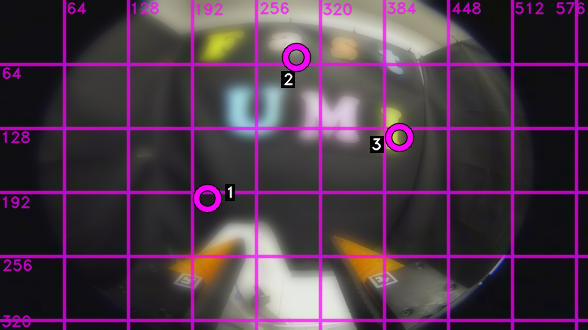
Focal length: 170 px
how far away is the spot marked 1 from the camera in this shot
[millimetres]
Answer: About 875 mm
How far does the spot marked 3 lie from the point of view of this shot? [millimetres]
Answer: About 935 mm
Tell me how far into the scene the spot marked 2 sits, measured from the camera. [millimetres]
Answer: About 843 mm
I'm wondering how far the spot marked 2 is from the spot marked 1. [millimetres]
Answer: About 1092 mm
